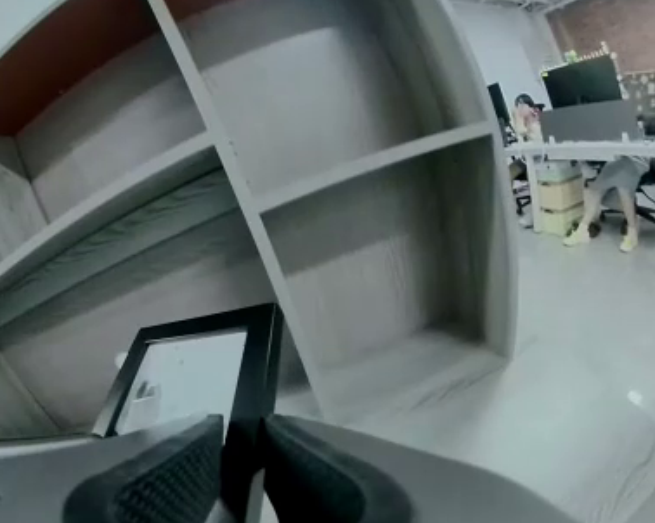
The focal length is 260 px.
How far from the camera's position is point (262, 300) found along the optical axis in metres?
0.362

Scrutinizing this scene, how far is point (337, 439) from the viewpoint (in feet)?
0.271

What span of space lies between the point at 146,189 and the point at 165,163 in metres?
0.058

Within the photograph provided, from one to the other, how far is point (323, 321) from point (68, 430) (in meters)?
0.625

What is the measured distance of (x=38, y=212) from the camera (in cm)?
23.4

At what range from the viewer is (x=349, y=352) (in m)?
0.414

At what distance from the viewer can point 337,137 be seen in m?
0.338

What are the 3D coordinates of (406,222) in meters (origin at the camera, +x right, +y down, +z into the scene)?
(0.113, -0.055, 0.386)

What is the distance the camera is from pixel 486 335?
369 mm

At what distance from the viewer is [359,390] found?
34.6 centimetres

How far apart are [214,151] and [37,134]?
0.329 m

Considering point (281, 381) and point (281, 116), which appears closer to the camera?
point (281, 116)

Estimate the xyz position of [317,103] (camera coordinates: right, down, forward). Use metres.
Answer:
(-0.003, -0.204, 0.321)

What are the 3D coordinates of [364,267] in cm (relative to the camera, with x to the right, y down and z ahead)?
(5.3, 0.8, 38.7)

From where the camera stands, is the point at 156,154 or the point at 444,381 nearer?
the point at 156,154

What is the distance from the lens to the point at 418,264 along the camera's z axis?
0.406m

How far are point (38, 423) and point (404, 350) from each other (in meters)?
0.751

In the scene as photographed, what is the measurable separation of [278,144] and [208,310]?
0.251m

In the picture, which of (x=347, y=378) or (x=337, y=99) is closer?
(x=337, y=99)

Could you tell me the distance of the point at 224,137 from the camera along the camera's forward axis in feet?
0.609

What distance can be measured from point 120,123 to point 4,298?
0.377 m
